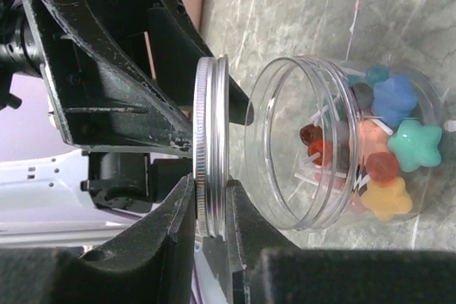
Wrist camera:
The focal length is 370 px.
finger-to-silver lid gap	0.03 m
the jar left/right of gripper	right
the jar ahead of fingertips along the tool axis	0.03 m
